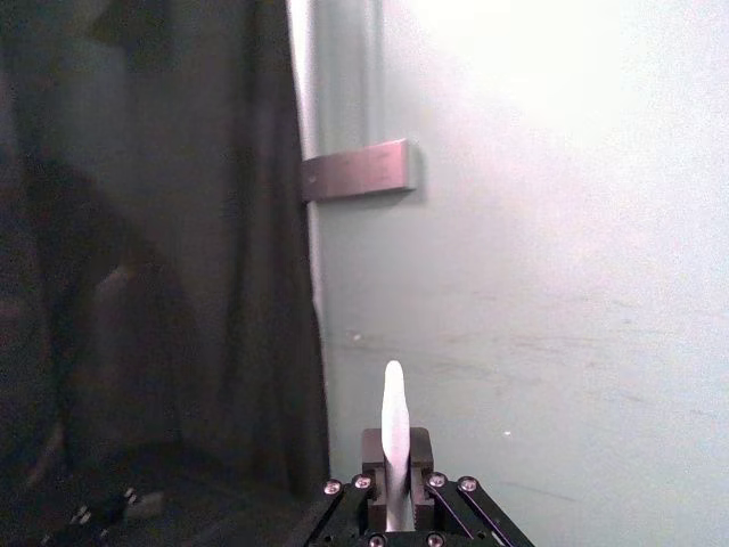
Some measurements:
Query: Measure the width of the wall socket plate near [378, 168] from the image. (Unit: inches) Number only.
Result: 3.5
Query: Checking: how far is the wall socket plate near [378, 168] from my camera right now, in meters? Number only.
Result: 0.854
